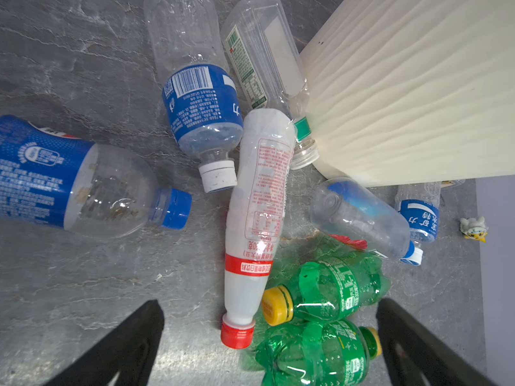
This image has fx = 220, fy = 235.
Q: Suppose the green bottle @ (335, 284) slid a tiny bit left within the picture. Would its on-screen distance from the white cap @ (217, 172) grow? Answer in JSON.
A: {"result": "no"}
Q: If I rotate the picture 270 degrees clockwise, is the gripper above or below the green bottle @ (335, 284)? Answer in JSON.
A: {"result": "below"}
